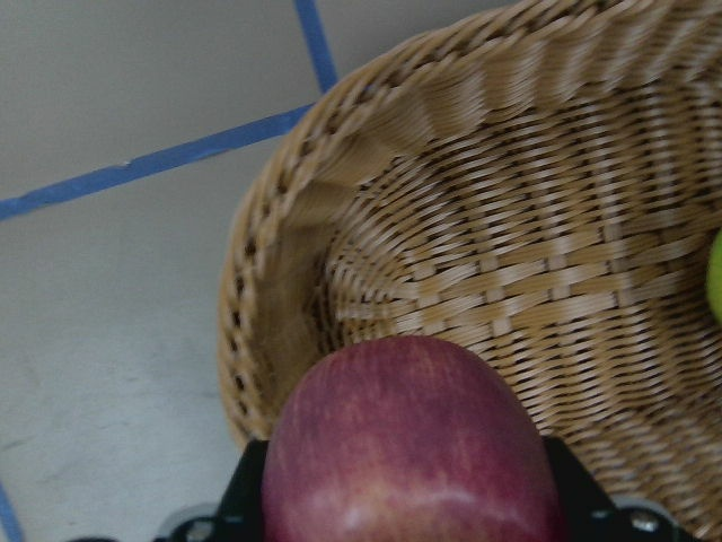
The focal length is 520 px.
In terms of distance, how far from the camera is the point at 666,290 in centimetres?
26.5

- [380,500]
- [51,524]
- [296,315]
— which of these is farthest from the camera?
[51,524]

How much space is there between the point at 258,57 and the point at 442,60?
4.18 inches

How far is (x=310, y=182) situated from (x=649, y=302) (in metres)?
0.184

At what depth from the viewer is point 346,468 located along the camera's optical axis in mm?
103

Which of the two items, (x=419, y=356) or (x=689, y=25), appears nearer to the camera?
(x=419, y=356)

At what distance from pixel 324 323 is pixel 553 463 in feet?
0.481

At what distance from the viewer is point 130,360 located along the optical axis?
27.5 cm

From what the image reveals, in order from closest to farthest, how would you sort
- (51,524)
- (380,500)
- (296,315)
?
(380,500) < (296,315) < (51,524)

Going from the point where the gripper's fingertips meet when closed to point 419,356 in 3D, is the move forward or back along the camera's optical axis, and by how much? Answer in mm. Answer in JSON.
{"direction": "back", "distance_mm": 36}

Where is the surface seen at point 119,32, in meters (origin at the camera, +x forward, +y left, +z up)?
(0.248, 0.116, 0.113)

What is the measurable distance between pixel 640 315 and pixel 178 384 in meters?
0.241

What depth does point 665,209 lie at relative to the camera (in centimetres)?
25.9

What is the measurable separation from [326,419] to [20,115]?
23.5 cm

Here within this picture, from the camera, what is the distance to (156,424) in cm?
28.1

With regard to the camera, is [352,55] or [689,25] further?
[352,55]

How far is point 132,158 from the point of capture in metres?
0.258

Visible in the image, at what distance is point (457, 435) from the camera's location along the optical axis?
0.106 meters

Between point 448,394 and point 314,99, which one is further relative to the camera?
point 314,99

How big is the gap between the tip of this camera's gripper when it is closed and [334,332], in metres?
0.109

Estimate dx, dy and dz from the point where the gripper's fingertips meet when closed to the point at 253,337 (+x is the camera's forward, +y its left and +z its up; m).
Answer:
(0.045, 0.055, 0.032)

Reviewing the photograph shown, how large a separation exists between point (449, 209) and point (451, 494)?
0.171 metres

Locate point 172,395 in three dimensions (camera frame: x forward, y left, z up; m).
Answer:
(0.279, 0.102, -0.066)

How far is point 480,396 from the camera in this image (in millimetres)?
116

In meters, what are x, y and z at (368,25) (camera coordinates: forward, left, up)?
(0.252, -0.002, 0.118)

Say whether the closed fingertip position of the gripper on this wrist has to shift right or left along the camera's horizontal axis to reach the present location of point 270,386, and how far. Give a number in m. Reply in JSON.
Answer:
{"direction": "left", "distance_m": 0.050}

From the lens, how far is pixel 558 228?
25.5 centimetres
